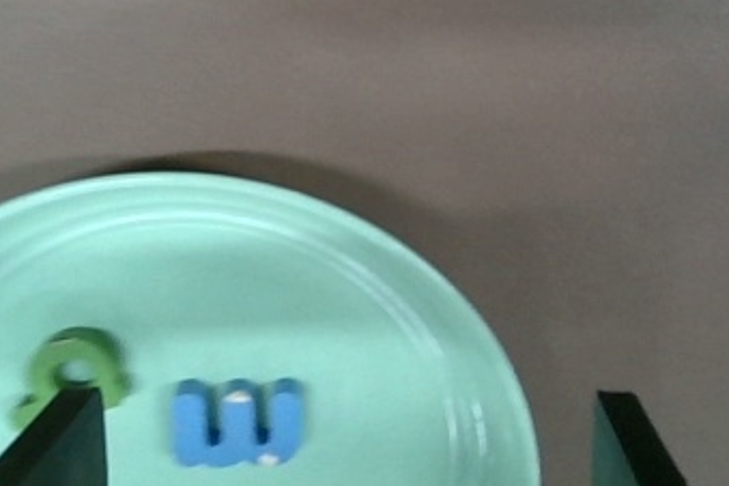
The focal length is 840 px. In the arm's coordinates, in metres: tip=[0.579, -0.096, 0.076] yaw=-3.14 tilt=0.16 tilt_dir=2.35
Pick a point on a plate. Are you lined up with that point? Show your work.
Plate: pixel (448, 338)
Where the gripper would land: (335, 291)
Error right in the picture ≈ 0.031 m
Error up in the picture ≈ -0.013 m
Picture right, in the arm's axes = (cos(yaw), sin(yaw)) = (cos(-3.14), sin(-3.14)) = (-1.000, -0.002)
Picture up, in the arm's axes = (-sin(yaw), cos(yaw)) = (0.002, -1.000)
Move = error right * picture right + error up * picture up = 0.031 * (-1.000, -0.002) + (-0.013) * (0.002, -1.000) = (-0.031, 0.013) m
New position = tip + move = (0.579, -0.096) + (-0.031, 0.013) = (0.548, -0.083) m
Distance to move = sqrt((-0.031)^2 + 0.013^2) = 0.034 m
Lined up (within 0.02 m)? 0.034 >= 0.02, so no
